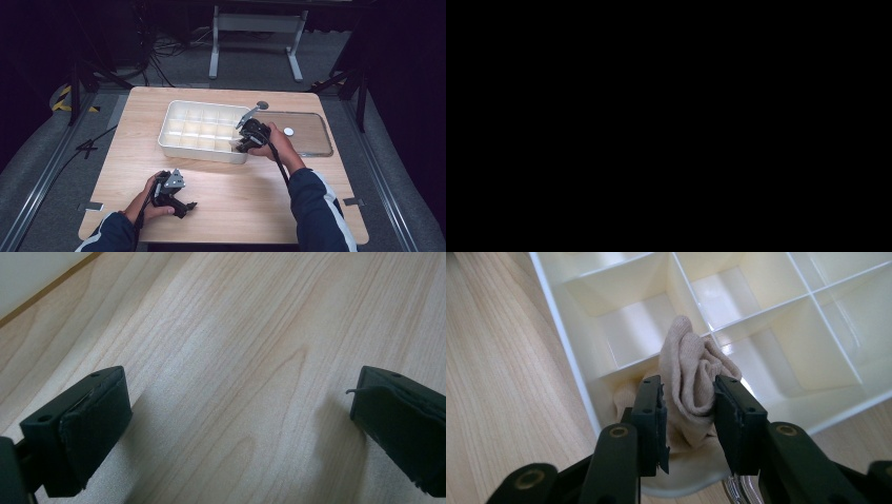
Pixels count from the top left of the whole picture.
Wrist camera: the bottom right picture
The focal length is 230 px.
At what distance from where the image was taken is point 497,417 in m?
0.158

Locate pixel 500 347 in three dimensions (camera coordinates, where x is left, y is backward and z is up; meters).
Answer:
(0.124, -0.167, 0.023)

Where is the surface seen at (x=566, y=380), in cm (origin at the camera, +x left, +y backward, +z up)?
(7.4, -16.5, -0.2)

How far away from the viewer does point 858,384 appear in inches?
4.73

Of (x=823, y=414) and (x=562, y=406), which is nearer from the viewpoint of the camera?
(x=823, y=414)

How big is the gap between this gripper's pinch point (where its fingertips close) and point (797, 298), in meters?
0.083

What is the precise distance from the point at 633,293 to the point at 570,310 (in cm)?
5.9

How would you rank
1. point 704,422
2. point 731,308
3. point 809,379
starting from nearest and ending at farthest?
point 704,422, point 809,379, point 731,308

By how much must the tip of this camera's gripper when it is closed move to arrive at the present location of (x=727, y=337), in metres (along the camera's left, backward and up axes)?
(-0.029, -0.036, 0.033)

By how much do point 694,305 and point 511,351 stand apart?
137 mm

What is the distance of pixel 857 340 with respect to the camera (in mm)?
173

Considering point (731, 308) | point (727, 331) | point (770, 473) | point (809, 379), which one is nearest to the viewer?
point (770, 473)

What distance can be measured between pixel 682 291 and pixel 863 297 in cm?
13.1

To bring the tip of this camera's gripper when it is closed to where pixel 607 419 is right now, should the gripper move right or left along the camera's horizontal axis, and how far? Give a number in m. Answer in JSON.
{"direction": "left", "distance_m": 0.031}

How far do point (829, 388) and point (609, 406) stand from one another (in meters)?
0.132

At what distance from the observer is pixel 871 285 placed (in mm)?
155

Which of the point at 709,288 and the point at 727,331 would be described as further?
the point at 709,288

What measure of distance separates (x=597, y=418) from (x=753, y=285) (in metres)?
0.155

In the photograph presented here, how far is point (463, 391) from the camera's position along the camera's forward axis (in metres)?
0.160

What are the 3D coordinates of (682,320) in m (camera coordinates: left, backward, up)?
(-0.005, -0.089, 0.022)

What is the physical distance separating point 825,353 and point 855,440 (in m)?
0.080

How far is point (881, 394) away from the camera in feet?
0.298

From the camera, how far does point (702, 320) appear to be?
5.06 inches

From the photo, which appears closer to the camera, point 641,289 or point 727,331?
point 727,331

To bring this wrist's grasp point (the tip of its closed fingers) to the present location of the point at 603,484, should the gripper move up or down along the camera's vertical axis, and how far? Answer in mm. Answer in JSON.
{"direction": "down", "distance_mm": 16}

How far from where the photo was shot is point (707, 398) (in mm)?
87

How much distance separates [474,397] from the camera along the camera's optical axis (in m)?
0.160
